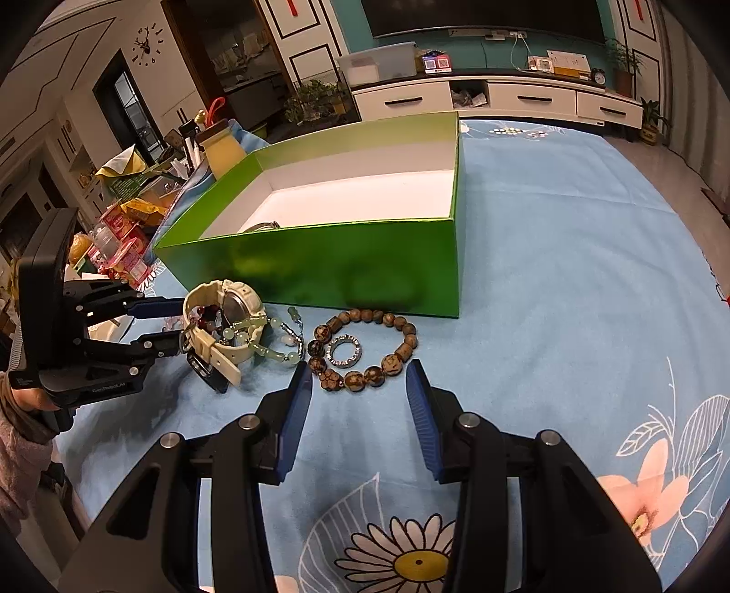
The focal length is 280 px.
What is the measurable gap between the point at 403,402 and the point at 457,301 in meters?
0.064

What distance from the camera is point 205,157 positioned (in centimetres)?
40.4

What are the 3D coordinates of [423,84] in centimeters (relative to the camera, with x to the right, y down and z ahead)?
(36.8, -125.4, 128.4)

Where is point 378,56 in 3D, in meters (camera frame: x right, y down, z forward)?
(0.104, -1.431, 1.214)

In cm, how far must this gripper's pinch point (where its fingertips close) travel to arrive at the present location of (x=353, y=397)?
3.3

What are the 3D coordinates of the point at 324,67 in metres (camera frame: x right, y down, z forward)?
(-0.262, -1.651, 1.515)

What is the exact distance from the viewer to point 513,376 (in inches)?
5.24

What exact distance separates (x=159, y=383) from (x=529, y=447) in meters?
0.275

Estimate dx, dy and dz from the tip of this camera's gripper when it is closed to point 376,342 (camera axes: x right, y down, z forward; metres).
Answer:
(0.008, -0.008, 0.046)

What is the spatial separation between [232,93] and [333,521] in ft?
11.079

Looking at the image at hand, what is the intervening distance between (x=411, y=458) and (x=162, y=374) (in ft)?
0.746

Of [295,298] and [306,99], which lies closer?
[295,298]

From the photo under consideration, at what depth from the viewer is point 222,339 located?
17.9 centimetres

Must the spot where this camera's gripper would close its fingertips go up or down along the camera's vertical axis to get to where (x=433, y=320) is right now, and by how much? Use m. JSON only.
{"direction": "up", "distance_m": 0.021}

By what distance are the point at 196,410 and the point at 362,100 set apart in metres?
1.838

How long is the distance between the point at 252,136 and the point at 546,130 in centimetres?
54.6

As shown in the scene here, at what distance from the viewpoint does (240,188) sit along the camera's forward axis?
325mm

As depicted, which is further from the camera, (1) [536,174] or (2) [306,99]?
(2) [306,99]

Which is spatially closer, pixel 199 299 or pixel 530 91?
pixel 199 299

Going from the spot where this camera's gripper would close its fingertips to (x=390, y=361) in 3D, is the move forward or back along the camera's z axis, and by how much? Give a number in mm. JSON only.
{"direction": "forward", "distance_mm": 24}

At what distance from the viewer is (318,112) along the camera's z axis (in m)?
1.652

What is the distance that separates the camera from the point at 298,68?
154.0 centimetres

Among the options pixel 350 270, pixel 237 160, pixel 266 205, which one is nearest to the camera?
pixel 350 270

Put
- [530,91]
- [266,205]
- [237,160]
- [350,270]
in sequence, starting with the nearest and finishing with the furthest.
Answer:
[350,270] → [266,205] → [237,160] → [530,91]

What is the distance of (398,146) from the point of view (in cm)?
28.1

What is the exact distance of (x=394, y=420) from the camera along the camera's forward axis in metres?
0.139

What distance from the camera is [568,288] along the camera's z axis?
15.5 cm
